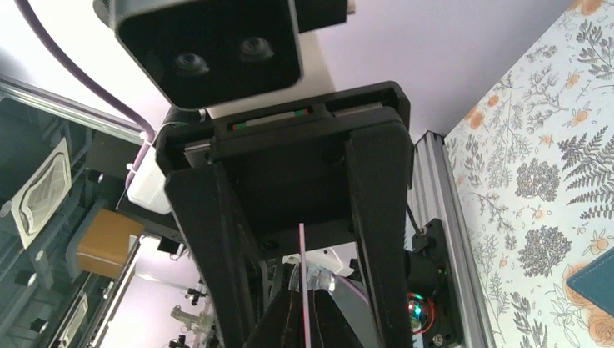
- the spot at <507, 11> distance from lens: 21.3 in
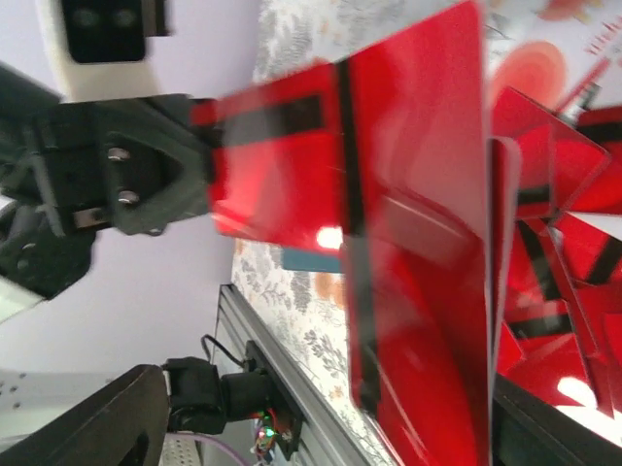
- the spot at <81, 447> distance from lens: 2.5 in
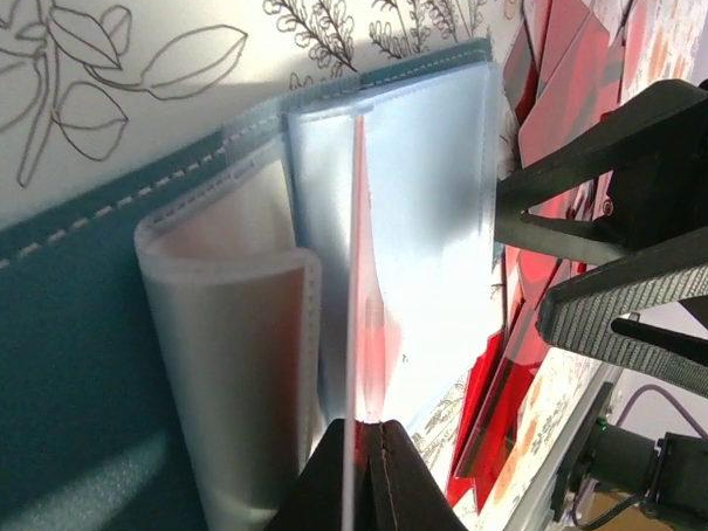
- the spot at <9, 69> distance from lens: 2.3 in
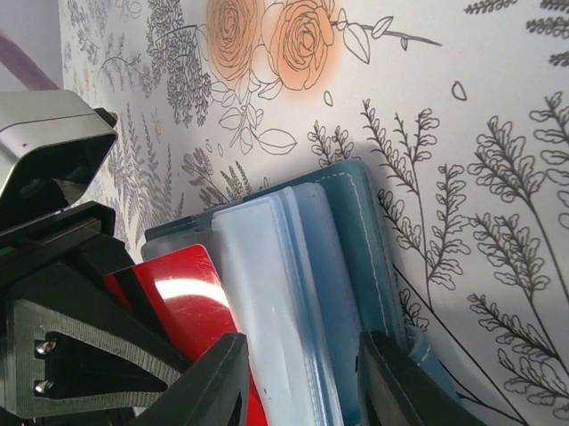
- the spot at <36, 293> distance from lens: 5.5 in
